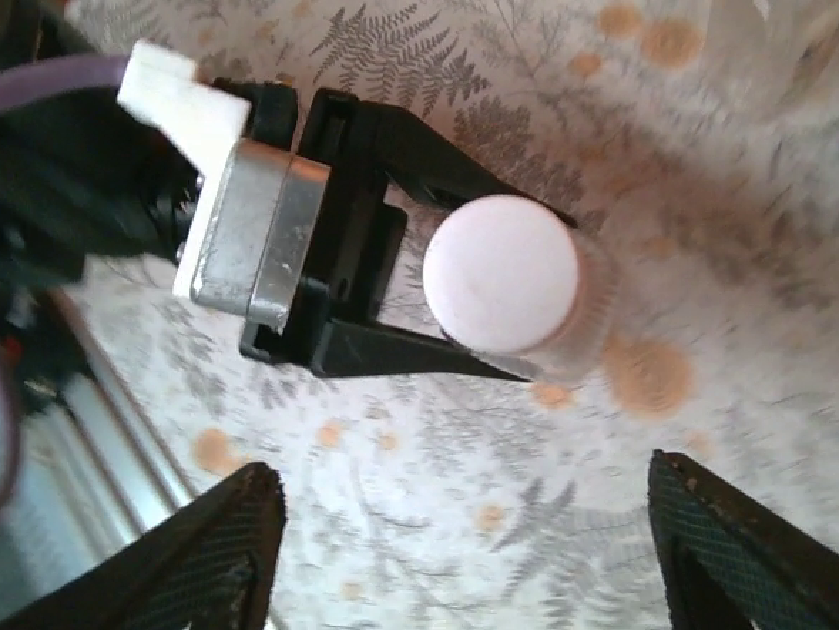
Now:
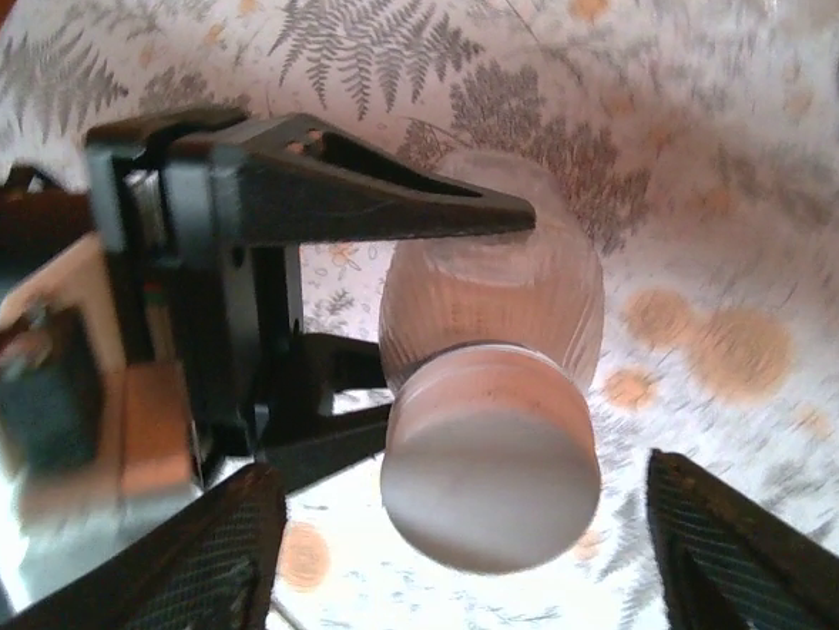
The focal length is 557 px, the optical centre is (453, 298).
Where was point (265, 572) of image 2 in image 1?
on the gripper
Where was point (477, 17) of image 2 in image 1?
[491, 57]
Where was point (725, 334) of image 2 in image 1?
[641, 359]
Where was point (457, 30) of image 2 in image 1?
[472, 65]
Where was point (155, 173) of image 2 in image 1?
moved
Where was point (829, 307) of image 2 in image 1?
[729, 352]
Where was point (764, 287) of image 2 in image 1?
[680, 326]
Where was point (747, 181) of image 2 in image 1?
[683, 236]
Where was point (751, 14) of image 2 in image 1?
[714, 100]
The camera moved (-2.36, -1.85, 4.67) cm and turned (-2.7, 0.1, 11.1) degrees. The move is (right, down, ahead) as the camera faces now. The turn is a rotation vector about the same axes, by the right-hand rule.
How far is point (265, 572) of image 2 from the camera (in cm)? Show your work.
Match in image 1: it moves with the camera, so can't triangulate
Estimated depth ≈ 8.7 cm
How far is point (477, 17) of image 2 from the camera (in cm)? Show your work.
Match in image 1: (491, 57)
Lens distortion: small
Corrected for the turn = (491, 57) rotated by (2.7, -0.1, -11.1) degrees = (440, 23)
Shift in x = 440 − 477 = -37 px
Pixels from centre = 440 − 453 = -13 px
Depth = (focal length × move right − pixels from centre × move ahead) ÷ shift = (557 × (-2.36) − (-13) × 4.67) ÷ (-37) = (-1314.52 − (-60.71)) ÷ (-37) = -1253.81 ÷ (-37) = 33.9 cm
